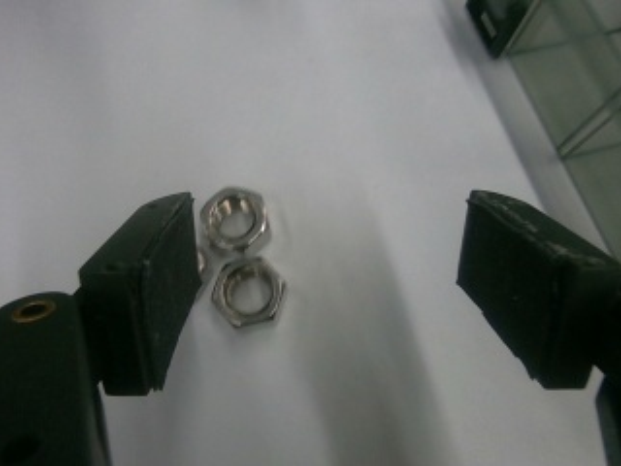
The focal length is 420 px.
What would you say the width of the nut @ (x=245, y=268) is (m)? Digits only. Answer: 0.022
